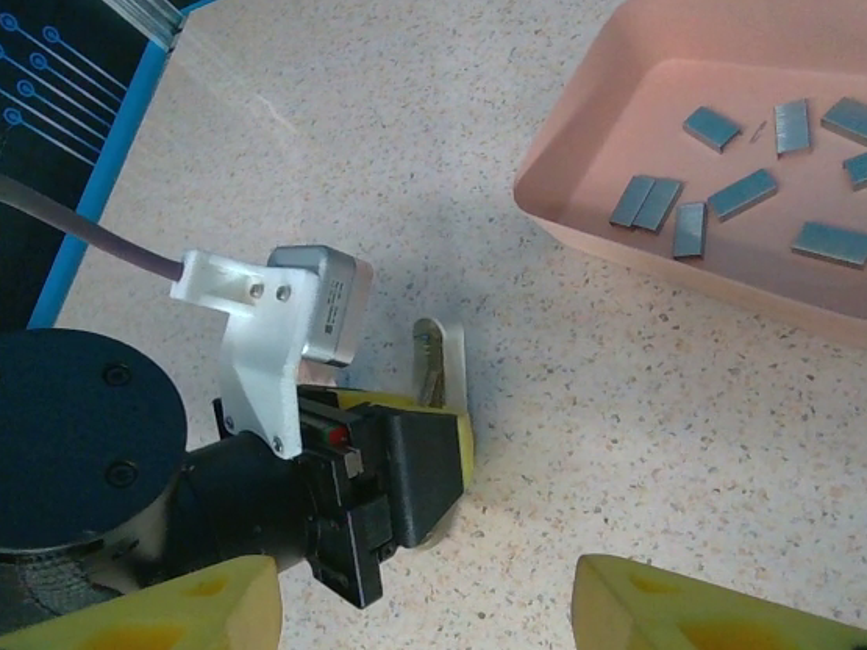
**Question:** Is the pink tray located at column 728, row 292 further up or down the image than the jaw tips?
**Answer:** up

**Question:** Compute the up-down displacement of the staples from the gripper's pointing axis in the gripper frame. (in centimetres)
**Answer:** 1.7 cm up

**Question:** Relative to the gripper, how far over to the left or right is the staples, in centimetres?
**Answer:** 14.5 cm right

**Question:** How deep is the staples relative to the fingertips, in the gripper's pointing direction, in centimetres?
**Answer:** 21.3 cm

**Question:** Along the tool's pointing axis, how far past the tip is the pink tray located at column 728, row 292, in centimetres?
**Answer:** 16.8 cm

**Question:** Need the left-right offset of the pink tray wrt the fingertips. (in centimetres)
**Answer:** 12.6 cm right

